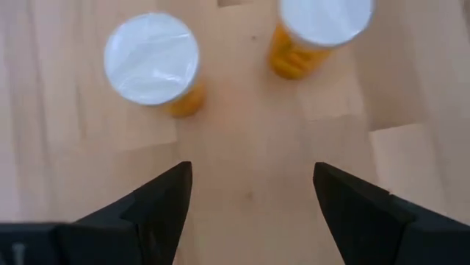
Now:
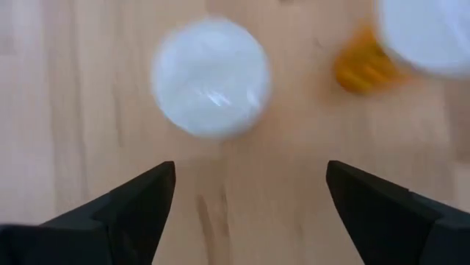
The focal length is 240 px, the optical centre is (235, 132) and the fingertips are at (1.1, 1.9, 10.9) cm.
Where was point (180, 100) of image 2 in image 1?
[130, 78]
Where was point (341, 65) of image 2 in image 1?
[273, 55]
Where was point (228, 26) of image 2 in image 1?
[168, 18]
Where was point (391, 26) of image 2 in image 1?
[291, 15]
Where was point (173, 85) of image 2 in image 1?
[123, 66]
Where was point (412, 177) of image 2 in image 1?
[339, 149]
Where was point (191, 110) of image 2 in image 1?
[139, 86]
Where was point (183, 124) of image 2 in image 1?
[134, 97]
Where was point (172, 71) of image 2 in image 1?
[122, 55]
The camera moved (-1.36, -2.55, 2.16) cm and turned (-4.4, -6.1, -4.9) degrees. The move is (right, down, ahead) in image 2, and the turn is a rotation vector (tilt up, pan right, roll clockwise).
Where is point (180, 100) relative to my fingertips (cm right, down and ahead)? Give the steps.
Match in image 1: (130, 78)
Lens distortion: small
Corrected for the turn = (130, 78) rotated by (4.4, 6.1, 4.9) degrees = (163, 53)
Shift in y = 53 − 100 = -47 px
Pixels from centre = 53 − 132 = -79 px
Depth = (focal length × move down − pixels from centre × move ahead) ÷ shift = (240 × (-2.55) − (-79) × 2.16) ÷ (-47) = (-612 − (-170.64)) ÷ (-47) = -441.36 ÷ (-47) = 9.4 cm
Right of the camera = (x − centre x) × depth ÷ focal length = (180 − 235) × 9.4 ÷ 240 = -2.2 cm
Down from the camera = (y − centre y) × depth ÷ focal length = (100 − 132) × 9.4 ÷ 240 = -1.3 cm
Offset = (right, down, depth) − fingertips = (-2.2, -1.3, 9.4) − (1.1, 1.9, 10.9) = (-3.3, -3.2, -1.5) cm
Between the fingers? no
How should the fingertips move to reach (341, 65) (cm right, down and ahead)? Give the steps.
Match in image 1: (273, 55)
Lens distortion: small
Corrected for the turn = (273, 55) rotated by (4.4, 6.1, 4.9) degrees = (309, 37)
Shift in x = 309 − 341 = -32 px
Pixels from centre = 309 − 235 = 74 px
Depth = (focal length × move right − pixels from centre × move ahead) ÷ shift = (240 × (-1.36) − 74 × 2.16) ÷ (-32) = (-326.4 − 159.84) ÷ (-32) = -486.24 ÷ (-32) = 15.2 cm
Right of the camera = (x − centre x) × depth ÷ focal length = (341 − 235) × 15.2 ÷ 240 = 6.7 cm
Down from the camera = (y − centre y) × depth ÷ focal length = (65 − 132) × 15.2 ÷ 240 = -4.2 cm
Offset = (right, down, depth) − fingertips = (6.7, -4.2, 15.2) − (1.1, 1.9, 10.9) = (5.6, -6.1, 4.3) cm
Between the fingers? no
